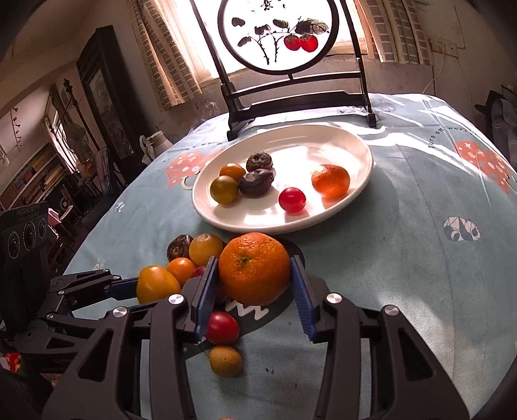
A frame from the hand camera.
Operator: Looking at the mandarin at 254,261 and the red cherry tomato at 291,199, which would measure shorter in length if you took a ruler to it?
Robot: the red cherry tomato
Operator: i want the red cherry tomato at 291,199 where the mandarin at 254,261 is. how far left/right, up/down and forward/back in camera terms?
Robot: 3.8 cm left, 3.9 cm down and 10.2 cm back
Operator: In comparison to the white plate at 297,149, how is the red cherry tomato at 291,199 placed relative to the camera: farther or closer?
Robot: closer
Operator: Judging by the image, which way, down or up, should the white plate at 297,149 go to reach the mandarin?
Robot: down
